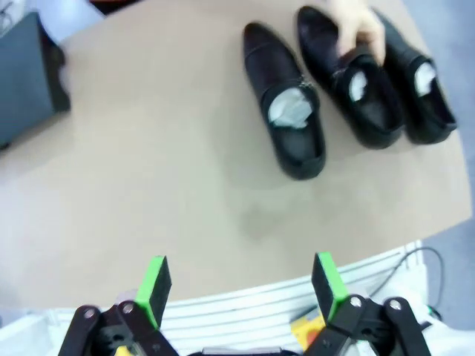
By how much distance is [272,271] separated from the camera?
16.50 inches

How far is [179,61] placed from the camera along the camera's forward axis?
1.428 feet

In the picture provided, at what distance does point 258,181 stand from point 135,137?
22.4 centimetres

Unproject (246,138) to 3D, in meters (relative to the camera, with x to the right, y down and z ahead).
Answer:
(0.015, -0.071, 0.423)

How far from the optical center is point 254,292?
55.0cm

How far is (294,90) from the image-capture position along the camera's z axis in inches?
12.78

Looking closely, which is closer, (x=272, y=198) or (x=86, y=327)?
(x=86, y=327)

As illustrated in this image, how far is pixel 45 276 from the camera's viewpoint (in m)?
0.46

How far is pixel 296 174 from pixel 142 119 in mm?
277

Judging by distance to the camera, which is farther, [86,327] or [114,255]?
[114,255]

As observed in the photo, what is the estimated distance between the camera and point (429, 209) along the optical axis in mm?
392

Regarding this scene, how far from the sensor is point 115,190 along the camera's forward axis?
445 mm

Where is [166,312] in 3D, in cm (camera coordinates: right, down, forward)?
(-16.7, 30.5, 57.3)

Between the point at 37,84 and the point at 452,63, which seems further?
the point at 452,63

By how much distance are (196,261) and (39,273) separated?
38.3cm

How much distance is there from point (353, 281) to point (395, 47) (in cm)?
46.7

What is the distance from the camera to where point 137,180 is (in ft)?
1.45
